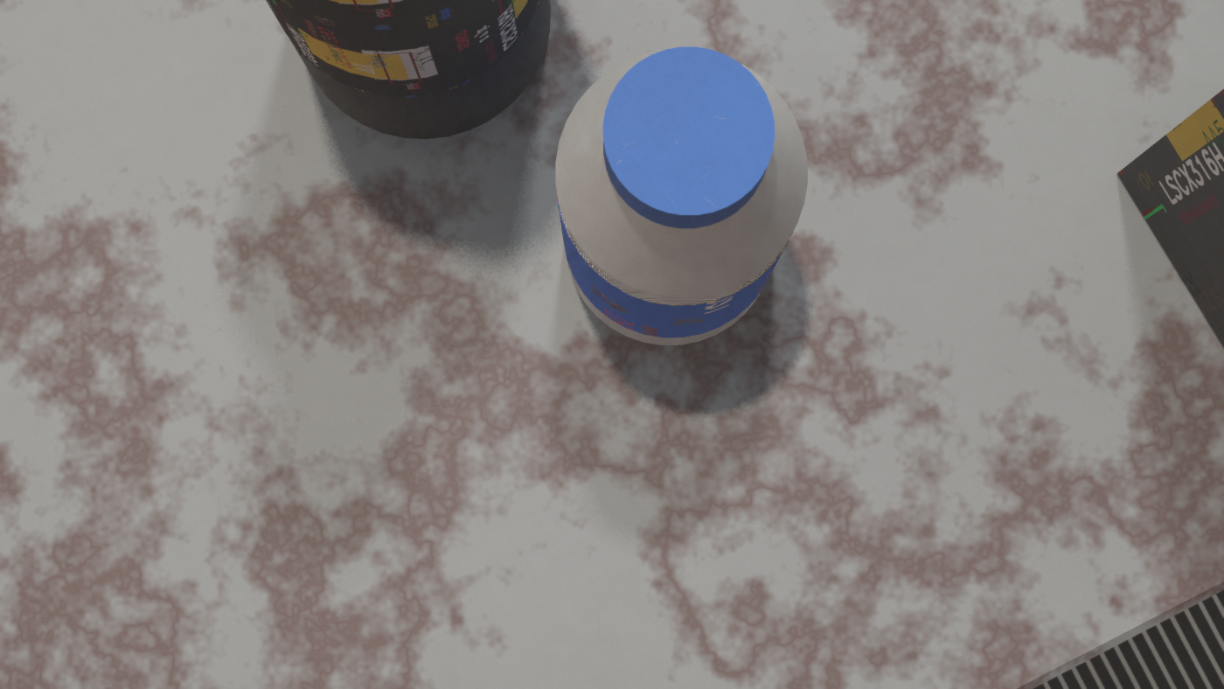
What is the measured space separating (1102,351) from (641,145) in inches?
6.23

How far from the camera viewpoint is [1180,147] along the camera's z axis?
1.332 feet

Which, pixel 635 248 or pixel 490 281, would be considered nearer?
pixel 635 248

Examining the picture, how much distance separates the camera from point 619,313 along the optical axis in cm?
41.3

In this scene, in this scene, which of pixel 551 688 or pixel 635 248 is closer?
pixel 635 248

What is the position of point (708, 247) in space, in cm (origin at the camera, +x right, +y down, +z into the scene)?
(1.8, -1.8, 35.5)

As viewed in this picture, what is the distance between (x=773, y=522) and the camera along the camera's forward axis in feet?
1.446

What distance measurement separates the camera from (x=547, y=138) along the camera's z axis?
451mm

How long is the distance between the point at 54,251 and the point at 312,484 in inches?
3.20

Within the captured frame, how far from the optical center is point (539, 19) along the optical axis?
1.397 ft

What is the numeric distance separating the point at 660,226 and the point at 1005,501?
135mm

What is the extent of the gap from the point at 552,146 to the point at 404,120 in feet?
0.123

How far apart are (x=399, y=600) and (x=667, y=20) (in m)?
0.149

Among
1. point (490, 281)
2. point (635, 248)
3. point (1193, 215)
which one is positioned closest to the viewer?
point (635, 248)

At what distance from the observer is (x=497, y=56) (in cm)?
40.8

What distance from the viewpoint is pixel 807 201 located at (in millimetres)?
450

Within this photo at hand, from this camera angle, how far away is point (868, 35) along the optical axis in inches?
17.88

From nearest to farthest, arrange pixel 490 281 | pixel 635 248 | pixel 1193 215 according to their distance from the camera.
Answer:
1. pixel 635 248
2. pixel 1193 215
3. pixel 490 281

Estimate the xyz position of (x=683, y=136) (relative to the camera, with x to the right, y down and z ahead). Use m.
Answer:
(0.012, -0.036, 0.336)

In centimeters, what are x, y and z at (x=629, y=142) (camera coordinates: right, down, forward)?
(0.3, -3.5, 33.6)

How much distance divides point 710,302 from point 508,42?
2.90 inches

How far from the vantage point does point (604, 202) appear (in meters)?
0.355
